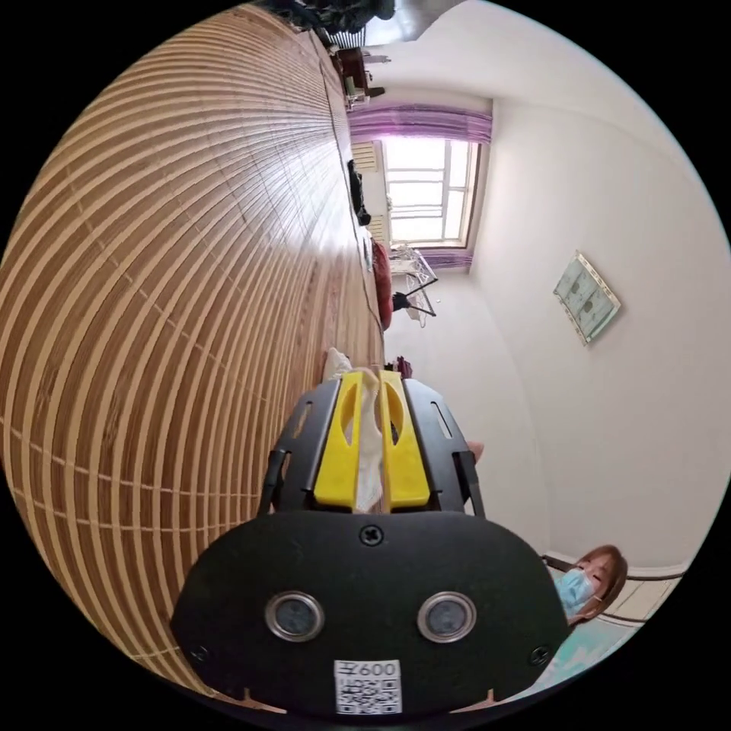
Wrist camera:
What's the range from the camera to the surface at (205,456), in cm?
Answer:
Its depth is about 9.9 centimeters.
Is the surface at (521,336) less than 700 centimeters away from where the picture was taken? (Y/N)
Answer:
Y
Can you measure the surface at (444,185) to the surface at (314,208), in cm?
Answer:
Just about 489.1 centimeters.
